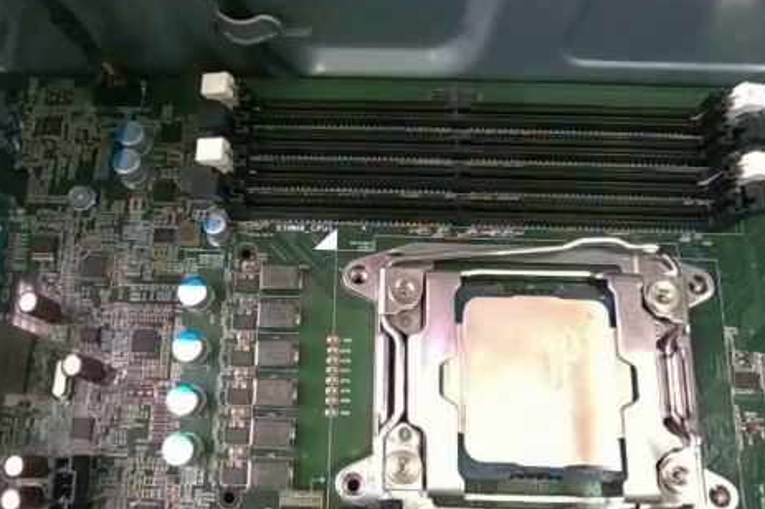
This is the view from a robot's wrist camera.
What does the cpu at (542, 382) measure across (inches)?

1.8in, roughly.

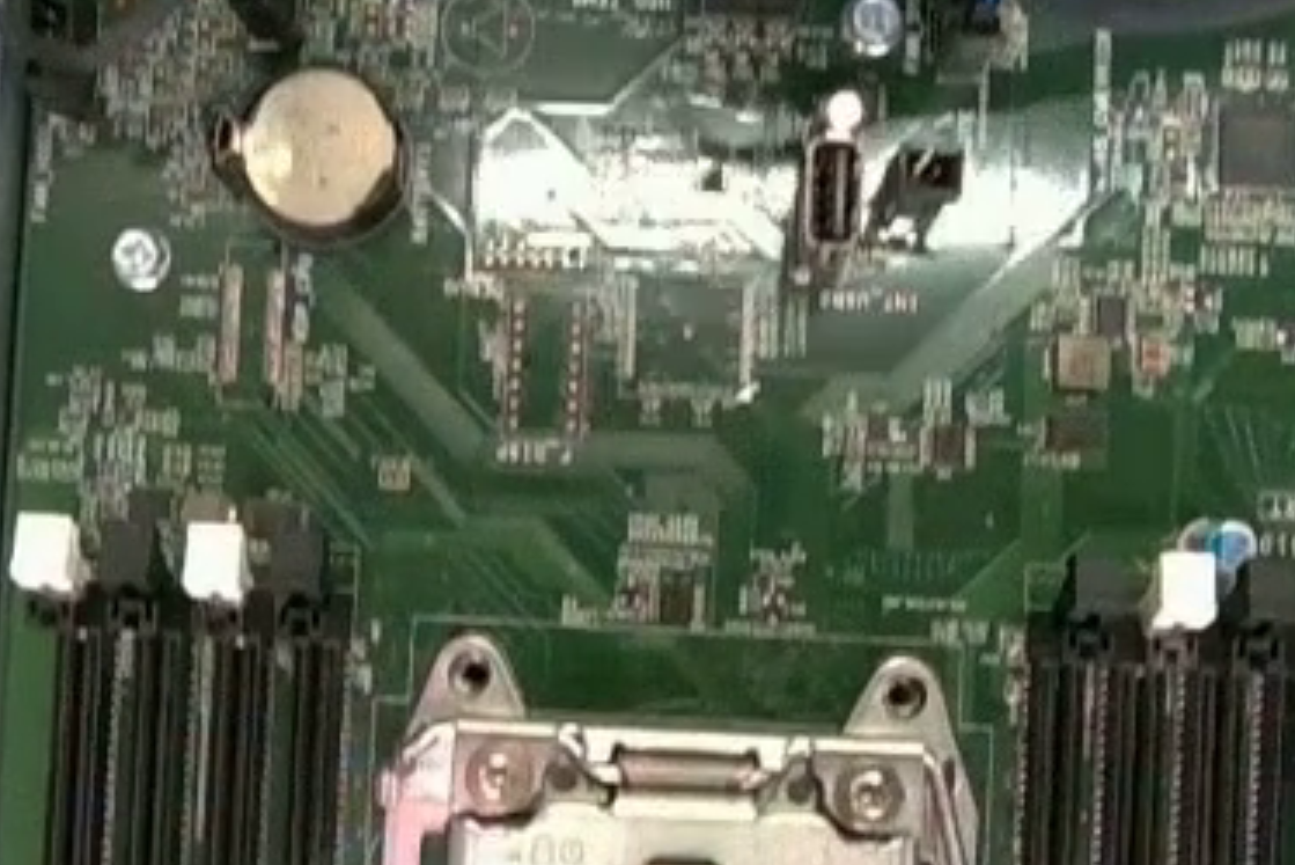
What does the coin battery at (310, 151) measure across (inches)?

0.9in, roughly.

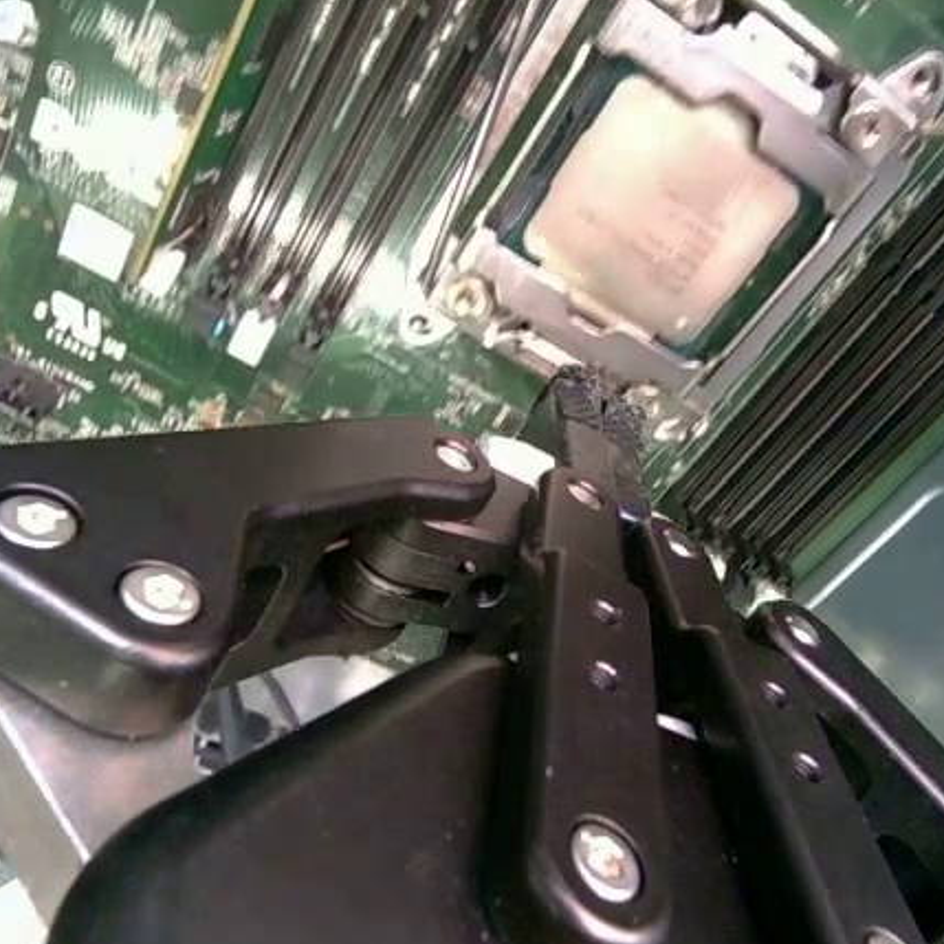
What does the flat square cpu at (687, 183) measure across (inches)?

1.7in, roughly.

